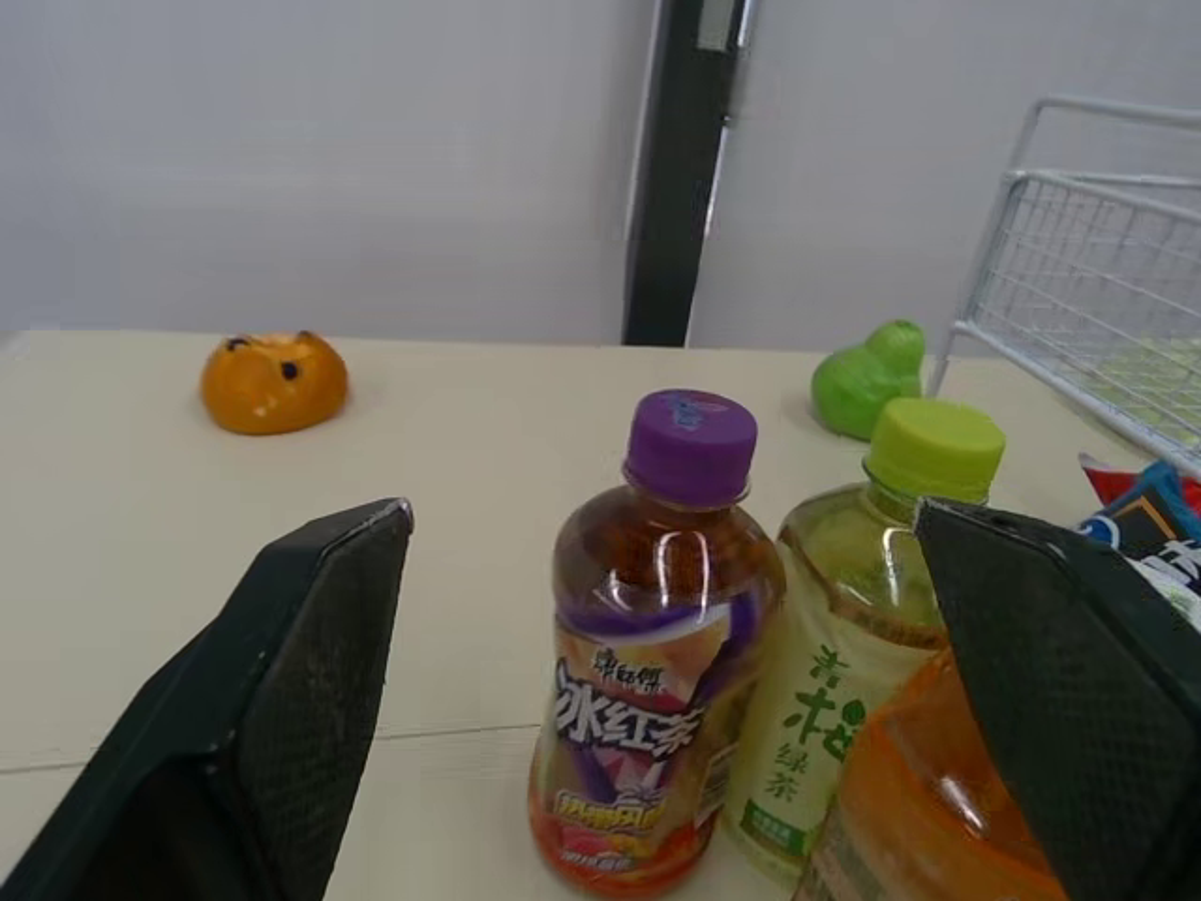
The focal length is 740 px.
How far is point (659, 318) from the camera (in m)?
0.78
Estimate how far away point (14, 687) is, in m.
0.27
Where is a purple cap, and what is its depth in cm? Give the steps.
Location: (689, 451)
Endpoints: (631, 435), (749, 459)
Apparent size = √((749 - 631)² + (459 - 435)²) = 120 px
Actual size ≈ 2.7 cm
Depth = focal length · actual size / apparent size = 740 · 2.7 / 120 = 16.7 cm
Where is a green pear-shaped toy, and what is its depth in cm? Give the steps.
Location: (856, 380)
Endpoints: (820, 421), (922, 334)
Apparent size = √((922 - 820)² + (421 - 334)²) = 134 px
Actual size ≈ 8.9 cm
Depth = focal length · actual size / apparent size = 740 · 8.9 / 134 = 49.1 cm
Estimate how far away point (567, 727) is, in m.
0.20
